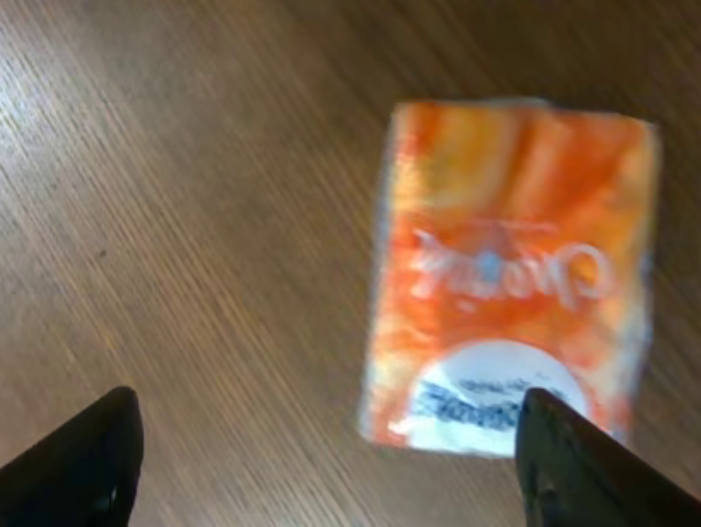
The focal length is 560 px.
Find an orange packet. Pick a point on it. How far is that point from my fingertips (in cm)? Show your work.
Where the fingertips would meet: pixel (318, 421), depth ≈ 9.5 cm
Orange packet: pixel (513, 310), depth ≈ 11.6 cm
Forward = object depth − fingertip depth = 11.6 − 9.5 = 2.1 cm
Right of the fingertips ≈ 4.1 cm
Down from the fingertips ≈ -1.5 cm
Total distance = √(forward² + right² + down²) = √(2.1² + 4.1² + (-1.5)²) = 4.8 cm
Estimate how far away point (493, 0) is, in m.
0.130
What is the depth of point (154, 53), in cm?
14.7
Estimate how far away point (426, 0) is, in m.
0.133
